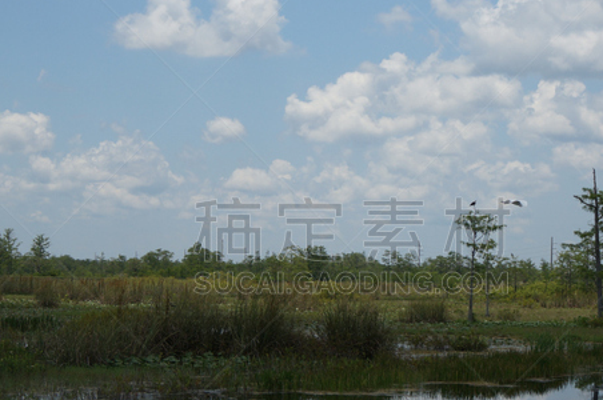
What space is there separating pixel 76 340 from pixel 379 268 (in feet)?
164

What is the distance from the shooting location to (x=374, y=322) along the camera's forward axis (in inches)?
814

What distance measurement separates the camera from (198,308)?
19.9m

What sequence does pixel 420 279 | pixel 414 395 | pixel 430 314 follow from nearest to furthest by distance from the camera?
pixel 414 395, pixel 430 314, pixel 420 279

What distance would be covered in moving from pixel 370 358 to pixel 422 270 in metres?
44.9

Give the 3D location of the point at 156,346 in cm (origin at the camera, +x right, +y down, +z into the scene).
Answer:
(-362, 368, 1917)

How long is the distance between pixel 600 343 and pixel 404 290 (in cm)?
3285

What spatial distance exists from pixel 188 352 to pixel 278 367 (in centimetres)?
259

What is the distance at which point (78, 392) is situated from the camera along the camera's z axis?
47.7 feet

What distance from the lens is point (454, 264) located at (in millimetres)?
63320

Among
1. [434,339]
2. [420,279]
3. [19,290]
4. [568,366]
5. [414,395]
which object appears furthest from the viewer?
[420,279]

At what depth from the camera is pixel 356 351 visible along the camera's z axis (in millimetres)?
20147

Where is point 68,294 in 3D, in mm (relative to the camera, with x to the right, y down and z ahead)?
(-12235, 5013, 40773)

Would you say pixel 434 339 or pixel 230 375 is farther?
pixel 434 339

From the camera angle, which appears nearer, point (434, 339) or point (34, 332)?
point (34, 332)

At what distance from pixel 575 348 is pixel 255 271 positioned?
32.1m

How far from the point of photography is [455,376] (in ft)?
58.8

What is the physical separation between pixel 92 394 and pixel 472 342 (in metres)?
13.6

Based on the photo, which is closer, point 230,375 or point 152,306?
point 230,375

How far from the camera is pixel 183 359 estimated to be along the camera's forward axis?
18701 mm

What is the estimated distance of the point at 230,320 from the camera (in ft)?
65.7

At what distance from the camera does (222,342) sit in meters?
19.9

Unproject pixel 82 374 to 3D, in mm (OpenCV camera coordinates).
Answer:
(-4643, 3711, 16273)
